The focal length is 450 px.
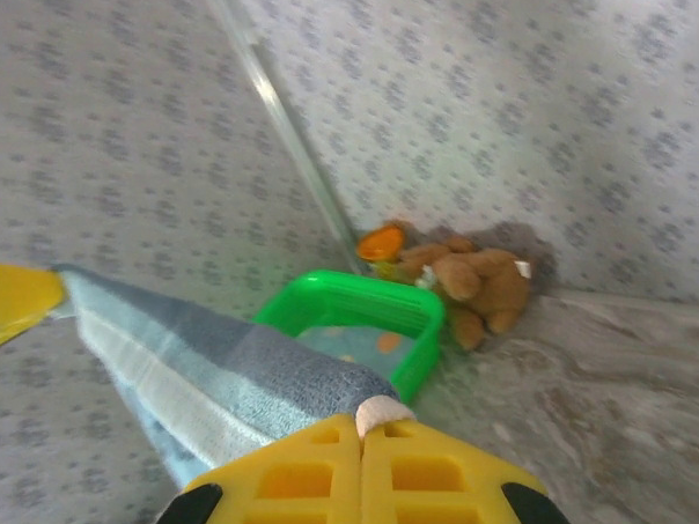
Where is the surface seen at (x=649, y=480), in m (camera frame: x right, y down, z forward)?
(0.317, 0.231, 0.467)

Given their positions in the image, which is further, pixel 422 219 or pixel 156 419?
pixel 422 219

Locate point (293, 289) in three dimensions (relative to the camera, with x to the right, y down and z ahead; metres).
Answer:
(-0.112, 0.055, 0.907)

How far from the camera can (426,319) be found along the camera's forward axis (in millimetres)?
726

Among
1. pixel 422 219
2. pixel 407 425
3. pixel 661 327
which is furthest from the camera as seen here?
pixel 422 219

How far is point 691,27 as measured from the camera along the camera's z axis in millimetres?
434

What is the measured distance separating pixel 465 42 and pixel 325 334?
20.96 inches

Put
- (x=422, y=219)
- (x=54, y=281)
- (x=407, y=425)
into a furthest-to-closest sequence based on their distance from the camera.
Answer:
(x=422, y=219)
(x=54, y=281)
(x=407, y=425)

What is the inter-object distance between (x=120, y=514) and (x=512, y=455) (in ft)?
2.052

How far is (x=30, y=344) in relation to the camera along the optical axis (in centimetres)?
62.7

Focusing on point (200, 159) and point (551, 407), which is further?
point (200, 159)

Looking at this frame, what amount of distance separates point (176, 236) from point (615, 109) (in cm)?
66.3

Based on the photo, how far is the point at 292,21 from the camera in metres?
0.731

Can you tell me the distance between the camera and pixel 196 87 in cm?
76.5

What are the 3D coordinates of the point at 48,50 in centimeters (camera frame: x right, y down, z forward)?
(-41.1, -28.9, 61.7)

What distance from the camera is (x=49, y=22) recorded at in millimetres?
616

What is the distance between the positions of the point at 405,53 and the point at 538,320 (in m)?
0.449

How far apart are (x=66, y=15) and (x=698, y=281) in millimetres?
940

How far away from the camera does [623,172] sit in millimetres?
565

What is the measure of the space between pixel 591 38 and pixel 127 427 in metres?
0.844

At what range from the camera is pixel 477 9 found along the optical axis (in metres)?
0.546

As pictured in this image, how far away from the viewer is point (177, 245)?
0.764 metres
